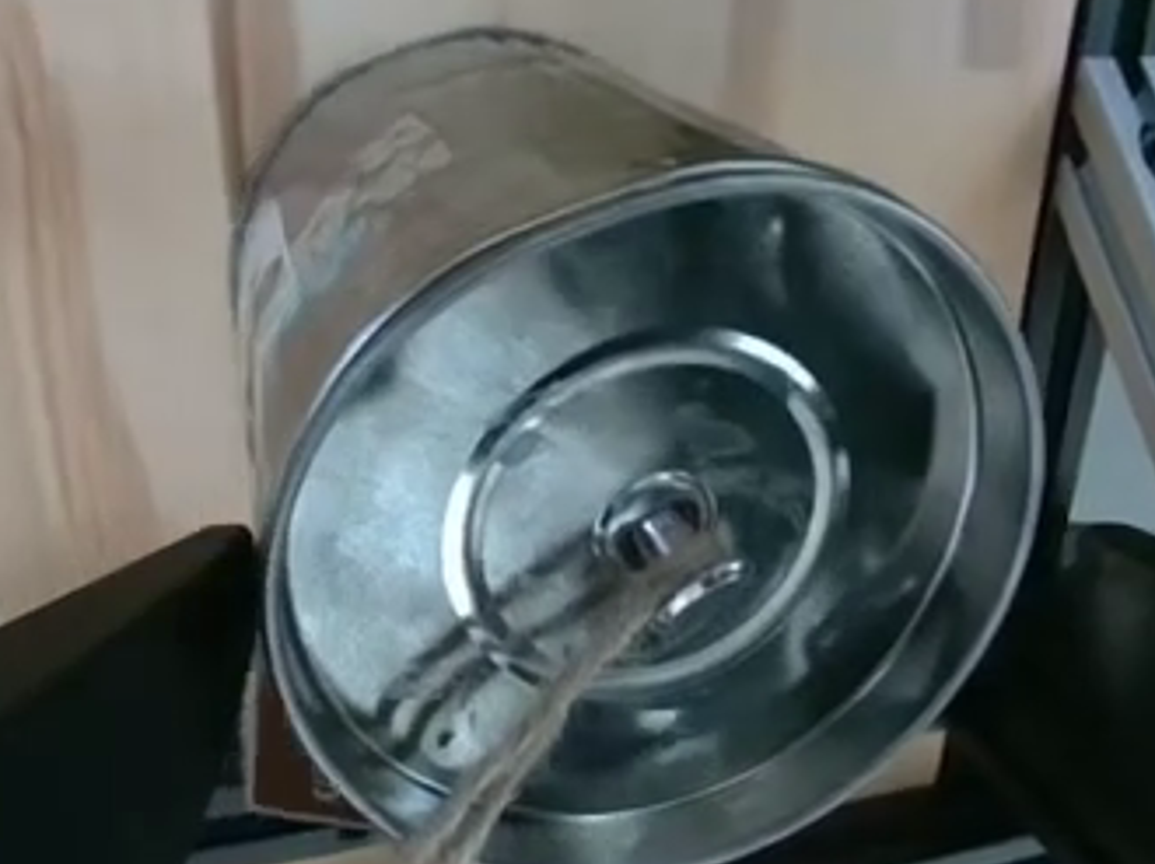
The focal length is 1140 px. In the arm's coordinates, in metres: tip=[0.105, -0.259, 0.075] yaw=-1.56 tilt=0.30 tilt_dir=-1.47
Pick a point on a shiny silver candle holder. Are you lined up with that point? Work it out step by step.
Shiny silver candle holder: at (635, 554)
Where the gripper would land: (633, 533)
Offset right in the image: about 0.000 m
Offset up in the image: about -0.003 m
Image right, in the arm's axes = (cos(yaw), sin(yaw)) = (cos(-1.56), sin(-1.56)) = (0.011, -1.000)
Image up, in the arm's axes = (-sin(yaw), cos(yaw)) = (1.000, 0.011)
Move = offset right * image right + offset up * image up = 0.000 * (0.011, -1.000) + (-0.003) * (1.000, 0.011) = (-0.003, 0.000) m
New position = tip + move = (0.105, -0.259) + (-0.003, 0.000) = (0.102, -0.259) m
Length of the move = sqrt((-0.003)^2 + 0.000^2) = 0.003 m
Lined up (within 0.02 m)? 0.003 < 0.02, so yes
